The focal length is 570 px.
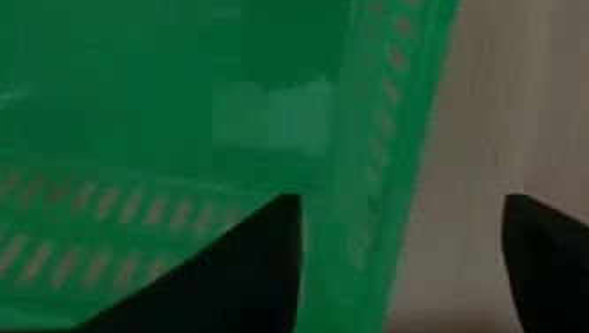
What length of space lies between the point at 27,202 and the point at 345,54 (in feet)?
0.34

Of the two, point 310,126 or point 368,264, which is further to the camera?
point 310,126

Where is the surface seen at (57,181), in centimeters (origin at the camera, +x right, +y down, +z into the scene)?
(-7.3, 0.4, 18.8)

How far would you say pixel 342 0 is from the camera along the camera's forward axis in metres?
0.16

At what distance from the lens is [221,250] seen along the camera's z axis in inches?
3.17

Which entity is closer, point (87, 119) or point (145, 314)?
point (145, 314)

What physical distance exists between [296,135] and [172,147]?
0.127 feet

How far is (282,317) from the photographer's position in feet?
0.30

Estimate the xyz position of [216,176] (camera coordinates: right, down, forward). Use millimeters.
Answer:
(-24, 3, 186)

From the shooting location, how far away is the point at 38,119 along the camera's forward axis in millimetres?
181

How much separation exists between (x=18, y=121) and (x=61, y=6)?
0.04 metres

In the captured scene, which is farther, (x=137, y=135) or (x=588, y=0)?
(x=137, y=135)

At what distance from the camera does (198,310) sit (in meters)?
0.07

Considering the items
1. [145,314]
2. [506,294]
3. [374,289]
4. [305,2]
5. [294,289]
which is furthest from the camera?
[506,294]

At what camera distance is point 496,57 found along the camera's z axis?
0.17 m

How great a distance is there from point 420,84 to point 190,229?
94mm

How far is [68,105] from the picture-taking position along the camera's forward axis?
17.9 centimetres

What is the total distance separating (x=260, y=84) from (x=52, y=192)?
0.07 metres

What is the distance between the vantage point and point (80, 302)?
0.15 meters

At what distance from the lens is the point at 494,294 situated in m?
0.20

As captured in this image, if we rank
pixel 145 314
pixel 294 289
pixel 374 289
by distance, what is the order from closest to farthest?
pixel 145 314 → pixel 294 289 → pixel 374 289

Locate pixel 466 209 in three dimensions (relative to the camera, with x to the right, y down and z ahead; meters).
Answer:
(0.057, 0.014, 0.188)

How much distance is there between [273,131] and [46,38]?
0.07 metres
